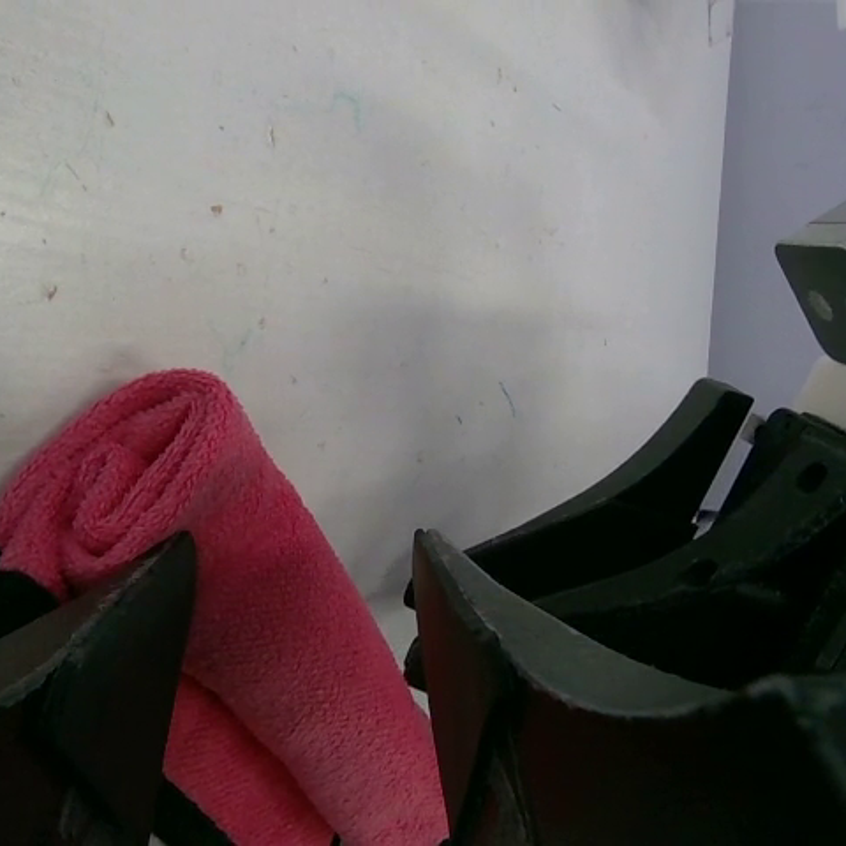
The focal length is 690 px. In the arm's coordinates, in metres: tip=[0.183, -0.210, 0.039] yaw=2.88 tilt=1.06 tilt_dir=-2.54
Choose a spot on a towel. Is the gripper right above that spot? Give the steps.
Towel: pixel (300, 735)
Where the gripper would land: (277, 535)
Offset right in the image ≈ 0.002 m
Offset up in the image ≈ -0.047 m
Image right, in the arm's axes = (cos(yaw), sin(yaw)) = (cos(2.88), sin(2.88)) = (-0.966, 0.259)
Image up, in the arm's axes = (-sin(yaw), cos(yaw)) = (-0.259, -0.966)
Move = offset right · image right + offset up · image up = 0.002 · (-0.966, 0.259) + (-0.047) · (-0.259, -0.966) = (0.010, 0.046) m
Goal = tip + move = (0.183, -0.210) + (0.010, 0.046) = (0.193, -0.164) m
Length of the move = √(0.010² + 0.046²) = 0.047 m
Lined up (within 0.02 m)? 0.047 ≥ 0.02, so no
